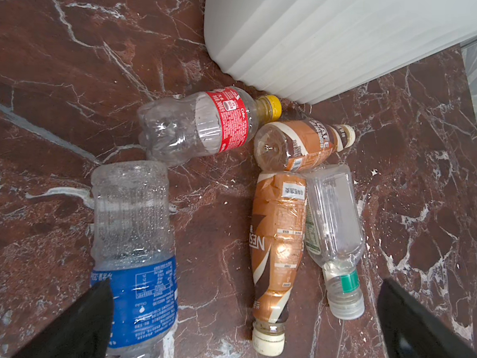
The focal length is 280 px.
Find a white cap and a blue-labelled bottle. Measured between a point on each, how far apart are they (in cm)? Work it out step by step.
White cap: pixel (269, 343), depth ≈ 26.8 cm
Blue-labelled bottle: pixel (134, 233), depth ≈ 20.9 cm
Gap in the image plane ≈ 15.9 cm
Depth gap = 26.8 − 20.9 = 5.9 cm
Distance = √(gap in the image plane² + depth gap²) = √(15.9² + 5.9²) = 17.0 cm
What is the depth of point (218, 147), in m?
0.27
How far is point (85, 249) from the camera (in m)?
0.24
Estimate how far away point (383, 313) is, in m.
0.09
